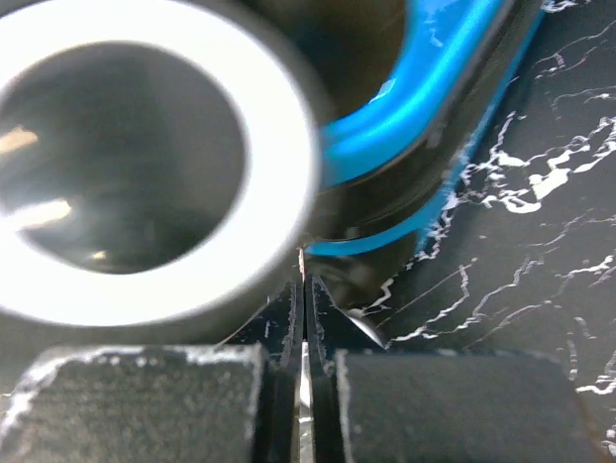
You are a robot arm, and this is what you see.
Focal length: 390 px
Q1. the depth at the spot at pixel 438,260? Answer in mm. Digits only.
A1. 254

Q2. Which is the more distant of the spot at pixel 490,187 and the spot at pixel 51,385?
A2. spot at pixel 490,187

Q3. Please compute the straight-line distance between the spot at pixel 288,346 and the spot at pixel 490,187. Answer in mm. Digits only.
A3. 238

